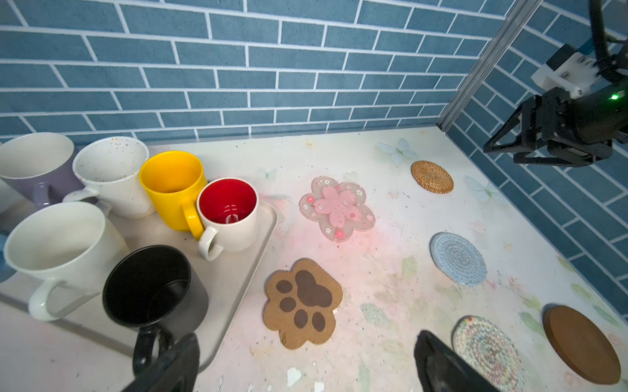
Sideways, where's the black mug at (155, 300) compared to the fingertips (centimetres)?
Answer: 20.7 centimetres to the left
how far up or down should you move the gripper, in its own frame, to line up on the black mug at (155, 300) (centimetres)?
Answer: 15.3 centimetres down
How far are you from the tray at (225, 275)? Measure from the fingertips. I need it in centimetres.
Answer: About 27.7 centimetres
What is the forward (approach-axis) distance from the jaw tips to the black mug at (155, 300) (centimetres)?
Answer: About 15.5 centimetres
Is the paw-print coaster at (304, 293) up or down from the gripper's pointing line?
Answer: Down
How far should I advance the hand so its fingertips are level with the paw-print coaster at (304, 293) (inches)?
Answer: About 7.4 inches
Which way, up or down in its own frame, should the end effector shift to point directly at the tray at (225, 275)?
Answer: Down
